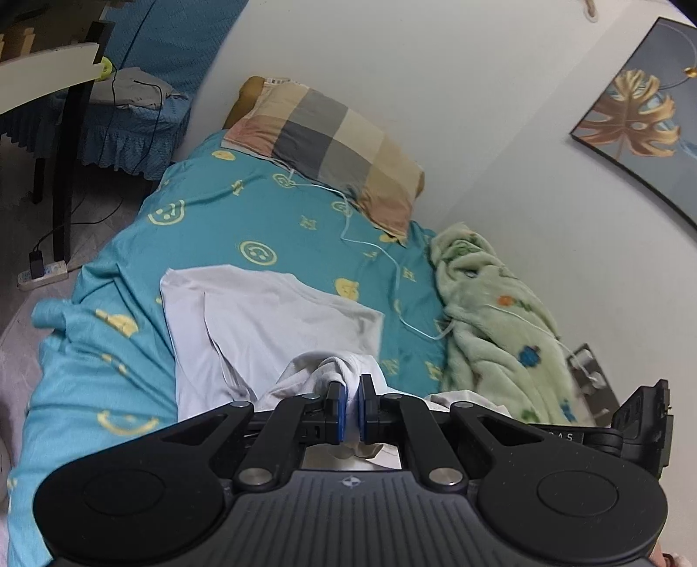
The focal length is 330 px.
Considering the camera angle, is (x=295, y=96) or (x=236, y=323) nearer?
(x=236, y=323)

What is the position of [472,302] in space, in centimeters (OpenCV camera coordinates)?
(30.0, -0.5, 76.4)

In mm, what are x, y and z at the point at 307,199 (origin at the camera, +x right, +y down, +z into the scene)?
(-123, -296, 876)

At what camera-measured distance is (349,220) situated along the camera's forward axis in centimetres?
93.5

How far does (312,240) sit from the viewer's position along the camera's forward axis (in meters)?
0.745

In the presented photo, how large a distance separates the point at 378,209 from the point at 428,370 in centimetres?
61.8

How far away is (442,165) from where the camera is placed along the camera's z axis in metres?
1.364

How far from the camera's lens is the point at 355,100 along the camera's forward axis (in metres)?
1.119

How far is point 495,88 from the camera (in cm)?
110.5

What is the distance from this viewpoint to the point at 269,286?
0.525 m

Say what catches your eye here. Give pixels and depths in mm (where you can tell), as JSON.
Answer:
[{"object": "white T-shirt", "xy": [279, 323], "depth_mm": 495}, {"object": "thin white cable", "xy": [397, 275]}, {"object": "checked pillow", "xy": [327, 144], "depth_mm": 997}, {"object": "teal bed sheet", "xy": [209, 227], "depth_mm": 568}, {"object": "green fleece blanket", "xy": [492, 314], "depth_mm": 695}]

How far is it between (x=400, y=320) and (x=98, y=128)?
1.053 metres

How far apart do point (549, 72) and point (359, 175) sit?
112.2 centimetres

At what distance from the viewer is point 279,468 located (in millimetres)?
62

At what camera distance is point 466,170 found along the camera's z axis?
139.4 centimetres

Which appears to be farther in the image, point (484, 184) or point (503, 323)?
point (484, 184)

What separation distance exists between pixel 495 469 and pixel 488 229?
141.0 cm

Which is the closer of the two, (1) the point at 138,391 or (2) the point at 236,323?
(1) the point at 138,391
